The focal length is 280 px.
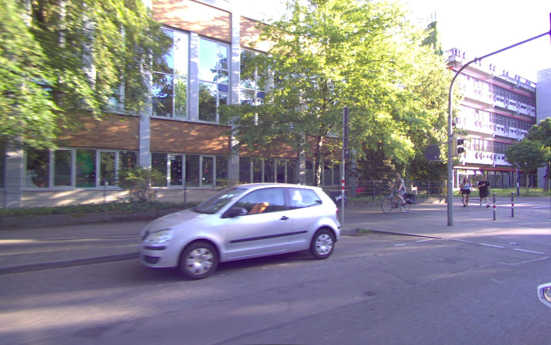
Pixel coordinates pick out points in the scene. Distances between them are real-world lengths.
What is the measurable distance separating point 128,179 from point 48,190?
4.35 metres

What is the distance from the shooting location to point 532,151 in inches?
1128

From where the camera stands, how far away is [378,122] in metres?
13.3

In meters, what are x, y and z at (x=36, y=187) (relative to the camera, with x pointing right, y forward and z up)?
(-9.78, 11.47, -0.50)

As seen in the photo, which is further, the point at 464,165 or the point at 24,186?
the point at 464,165

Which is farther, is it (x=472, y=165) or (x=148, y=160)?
(x=472, y=165)

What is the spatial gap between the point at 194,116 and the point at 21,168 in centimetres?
734

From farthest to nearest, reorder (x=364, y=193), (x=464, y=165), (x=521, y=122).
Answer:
(x=521, y=122) > (x=464, y=165) > (x=364, y=193)

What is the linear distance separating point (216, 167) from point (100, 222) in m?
10.4

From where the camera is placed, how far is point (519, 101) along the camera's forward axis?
4661 cm

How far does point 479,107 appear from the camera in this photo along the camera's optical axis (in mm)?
41922

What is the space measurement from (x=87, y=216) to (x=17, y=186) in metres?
4.84

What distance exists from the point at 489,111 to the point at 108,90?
172ft

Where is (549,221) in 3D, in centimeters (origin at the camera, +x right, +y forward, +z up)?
(993, 1031, -165)

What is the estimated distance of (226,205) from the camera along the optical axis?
4.76 m

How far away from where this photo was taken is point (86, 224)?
8462mm

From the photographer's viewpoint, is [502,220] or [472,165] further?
[472,165]

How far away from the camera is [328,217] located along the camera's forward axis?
5761 mm

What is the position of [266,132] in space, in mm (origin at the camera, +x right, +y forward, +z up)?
(-400, 10255, 1480)

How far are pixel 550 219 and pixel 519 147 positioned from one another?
24.1 metres

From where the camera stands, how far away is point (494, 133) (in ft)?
139

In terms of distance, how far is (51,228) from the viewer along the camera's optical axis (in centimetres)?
793

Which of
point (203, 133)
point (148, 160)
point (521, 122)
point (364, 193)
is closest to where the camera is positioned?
point (148, 160)
